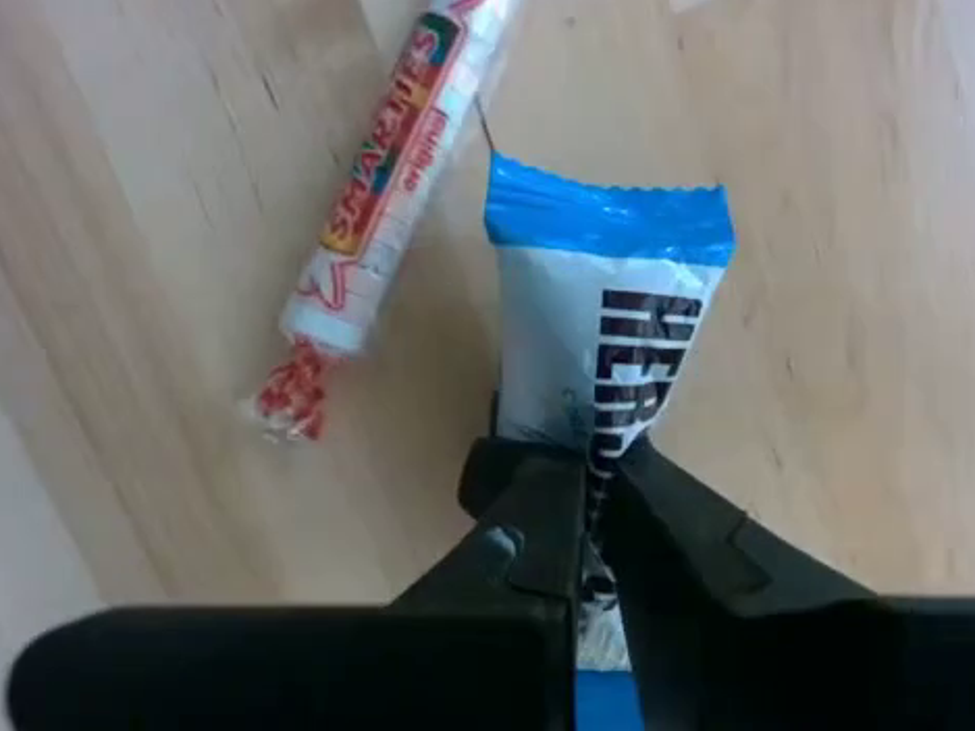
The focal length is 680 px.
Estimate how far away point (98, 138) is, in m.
0.090
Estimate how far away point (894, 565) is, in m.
0.110
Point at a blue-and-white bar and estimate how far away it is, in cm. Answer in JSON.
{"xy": [608, 327], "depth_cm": 8.3}
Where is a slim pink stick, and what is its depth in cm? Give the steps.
Pixel: (389, 192)
Edge pixels: (345, 183), (419, 216)
Size in pixels = sqrt((419 - 345)**2 + (216 - 183)**2) = 81 px
Actual size ~ 1.0 cm
Depth = focal length * actual size / size in pixels = 680 * 1.0 / 81 = 8.4 cm
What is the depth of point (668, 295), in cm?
8.2
